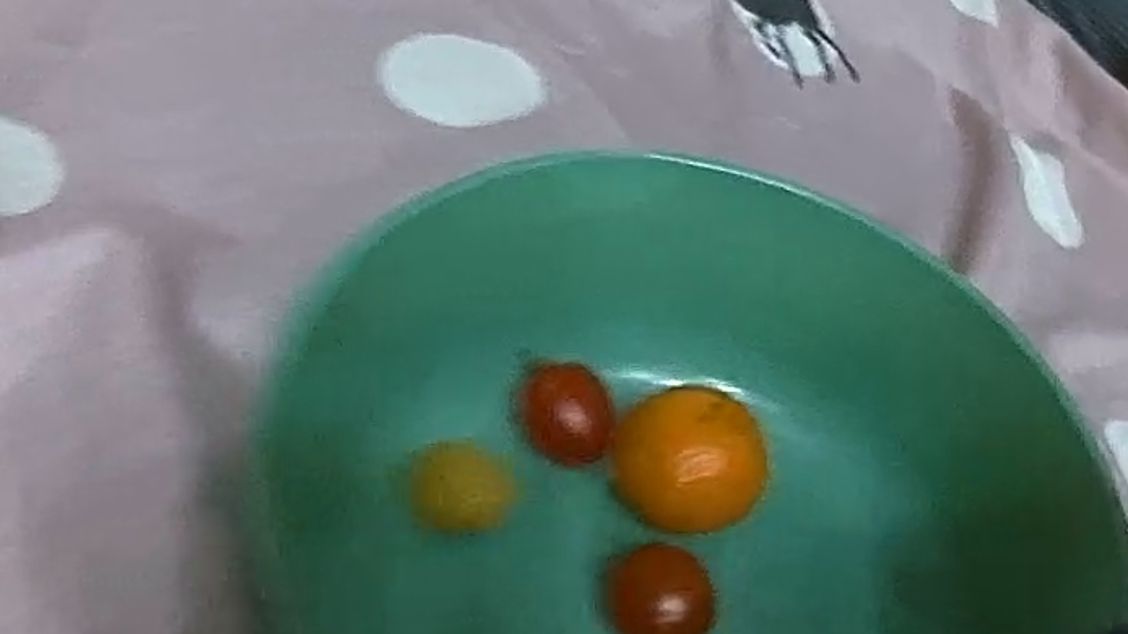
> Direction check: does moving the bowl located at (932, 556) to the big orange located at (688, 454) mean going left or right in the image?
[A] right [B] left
B
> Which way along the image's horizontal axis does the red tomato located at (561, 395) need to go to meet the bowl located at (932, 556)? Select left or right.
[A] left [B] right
B
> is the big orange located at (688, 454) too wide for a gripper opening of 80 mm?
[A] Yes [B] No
B
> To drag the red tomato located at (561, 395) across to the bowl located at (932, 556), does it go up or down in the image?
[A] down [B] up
A
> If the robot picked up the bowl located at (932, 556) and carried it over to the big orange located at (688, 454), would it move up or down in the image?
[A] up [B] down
A
